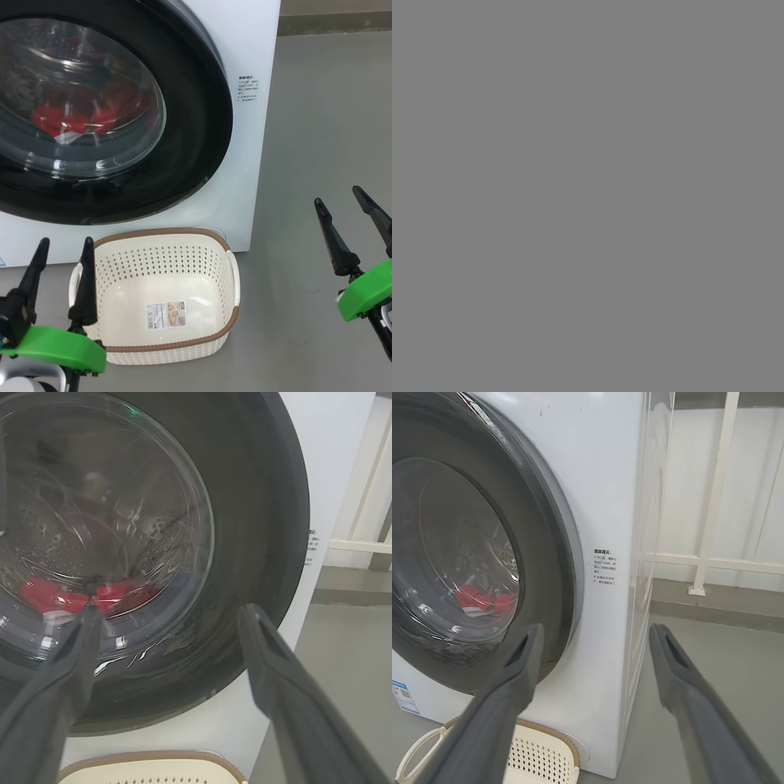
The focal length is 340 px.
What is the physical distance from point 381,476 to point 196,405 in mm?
1413

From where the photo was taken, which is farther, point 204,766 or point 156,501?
point 204,766

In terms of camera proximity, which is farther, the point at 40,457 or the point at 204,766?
the point at 204,766

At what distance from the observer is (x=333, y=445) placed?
14.18 inches

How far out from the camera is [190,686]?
0.420m

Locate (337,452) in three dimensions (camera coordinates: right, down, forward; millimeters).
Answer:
(152, -146, 365)

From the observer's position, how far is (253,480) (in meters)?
0.327

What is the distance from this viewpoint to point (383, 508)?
1510 millimetres

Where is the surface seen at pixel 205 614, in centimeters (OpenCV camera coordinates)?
(1.1, 3.1, 40.4)

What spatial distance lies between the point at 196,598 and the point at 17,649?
0.729ft

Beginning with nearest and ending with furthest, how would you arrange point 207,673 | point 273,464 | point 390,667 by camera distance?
point 273,464, point 207,673, point 390,667

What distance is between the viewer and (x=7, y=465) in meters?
0.343

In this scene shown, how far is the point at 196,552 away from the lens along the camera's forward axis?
40.4 centimetres

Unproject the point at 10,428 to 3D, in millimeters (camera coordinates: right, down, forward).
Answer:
(-182, -158, 309)

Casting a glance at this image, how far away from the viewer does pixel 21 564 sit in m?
0.431

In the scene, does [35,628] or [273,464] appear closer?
[273,464]

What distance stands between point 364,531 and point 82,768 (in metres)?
1.495

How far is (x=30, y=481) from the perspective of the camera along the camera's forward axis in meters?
0.367

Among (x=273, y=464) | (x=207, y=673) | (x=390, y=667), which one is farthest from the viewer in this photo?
(x=390, y=667)

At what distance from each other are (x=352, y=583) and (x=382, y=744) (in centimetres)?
81.1

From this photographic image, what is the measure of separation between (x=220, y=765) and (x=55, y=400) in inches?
20.27

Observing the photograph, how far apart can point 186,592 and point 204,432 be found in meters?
0.193

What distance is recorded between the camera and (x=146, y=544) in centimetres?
43.2
